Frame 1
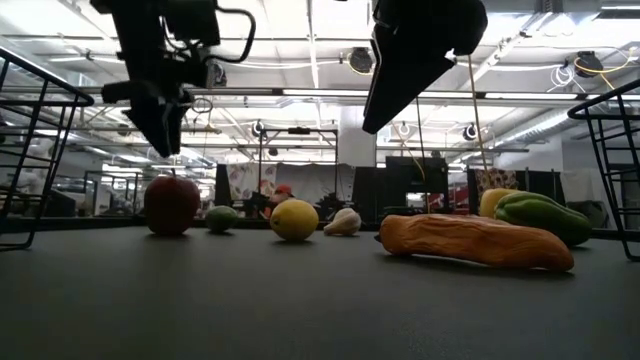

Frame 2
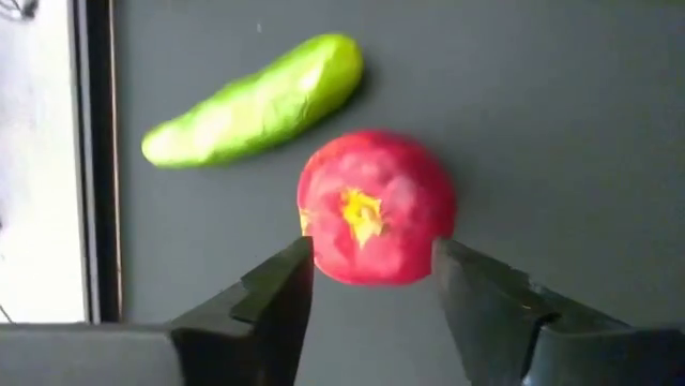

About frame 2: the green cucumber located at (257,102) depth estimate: 0.20 meters.
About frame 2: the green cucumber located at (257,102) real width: 0.04 meters.
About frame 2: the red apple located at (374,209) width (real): 0.07 meters.
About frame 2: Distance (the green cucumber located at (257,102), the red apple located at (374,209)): 0.10 meters.
